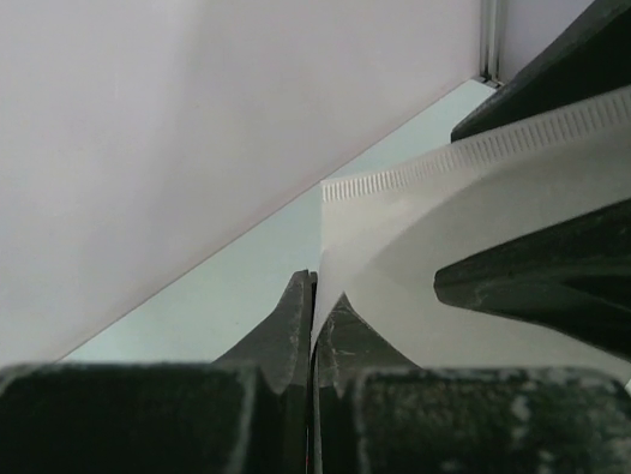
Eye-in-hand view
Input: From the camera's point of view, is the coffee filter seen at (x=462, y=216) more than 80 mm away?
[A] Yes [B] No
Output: [A] Yes
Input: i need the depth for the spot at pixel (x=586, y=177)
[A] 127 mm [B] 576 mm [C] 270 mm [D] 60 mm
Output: [A] 127 mm
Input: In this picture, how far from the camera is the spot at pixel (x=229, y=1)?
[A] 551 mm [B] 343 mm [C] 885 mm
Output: [A] 551 mm
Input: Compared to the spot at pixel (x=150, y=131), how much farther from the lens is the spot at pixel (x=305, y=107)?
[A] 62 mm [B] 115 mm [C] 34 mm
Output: [B] 115 mm
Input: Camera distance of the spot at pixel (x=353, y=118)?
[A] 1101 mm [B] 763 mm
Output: [B] 763 mm
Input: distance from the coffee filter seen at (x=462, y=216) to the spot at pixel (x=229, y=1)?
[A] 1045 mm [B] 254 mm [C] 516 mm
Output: [C] 516 mm
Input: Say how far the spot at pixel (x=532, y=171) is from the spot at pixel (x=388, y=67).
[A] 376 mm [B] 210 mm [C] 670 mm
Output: [C] 670 mm
